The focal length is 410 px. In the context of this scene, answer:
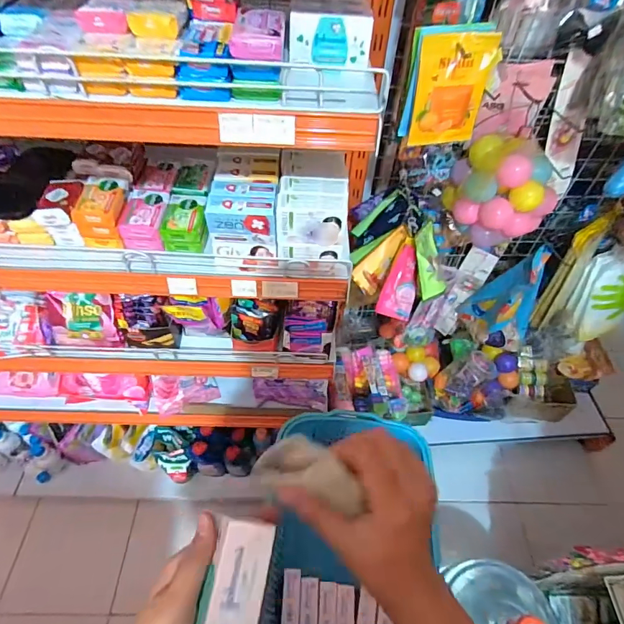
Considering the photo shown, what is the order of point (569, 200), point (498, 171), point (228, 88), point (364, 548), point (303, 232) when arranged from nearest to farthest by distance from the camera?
1. point (364, 548)
2. point (228, 88)
3. point (303, 232)
4. point (498, 171)
5. point (569, 200)

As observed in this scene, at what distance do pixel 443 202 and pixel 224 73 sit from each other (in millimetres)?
621

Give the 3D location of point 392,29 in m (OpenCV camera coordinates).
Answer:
(0.137, -0.484, 0.696)

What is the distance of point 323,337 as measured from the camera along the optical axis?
0.760m

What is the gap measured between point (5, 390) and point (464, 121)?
1.158 meters

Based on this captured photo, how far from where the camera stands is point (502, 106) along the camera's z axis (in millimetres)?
777

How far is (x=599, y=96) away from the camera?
28.70 inches

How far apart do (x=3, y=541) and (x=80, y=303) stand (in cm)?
92.8

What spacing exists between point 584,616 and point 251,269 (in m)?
1.092

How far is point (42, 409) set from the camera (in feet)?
3.473

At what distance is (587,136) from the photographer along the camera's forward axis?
0.902 m

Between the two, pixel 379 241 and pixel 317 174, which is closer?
pixel 317 174

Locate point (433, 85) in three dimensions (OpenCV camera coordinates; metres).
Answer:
(0.159, -0.295, 0.530)

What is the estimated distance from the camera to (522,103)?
2.501 feet

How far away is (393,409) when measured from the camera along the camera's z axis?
46.87 inches

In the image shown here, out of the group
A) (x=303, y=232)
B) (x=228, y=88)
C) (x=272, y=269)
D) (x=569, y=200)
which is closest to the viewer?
(x=228, y=88)

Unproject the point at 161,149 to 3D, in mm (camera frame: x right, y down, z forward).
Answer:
(-266, -286, 717)

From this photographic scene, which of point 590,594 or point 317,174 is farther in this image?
point 590,594

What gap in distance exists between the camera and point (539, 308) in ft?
3.540

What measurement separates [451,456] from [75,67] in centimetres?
136.9

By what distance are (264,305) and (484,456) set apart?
0.993 meters

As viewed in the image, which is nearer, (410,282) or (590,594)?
(410,282)

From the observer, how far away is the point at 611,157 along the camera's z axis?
956 mm
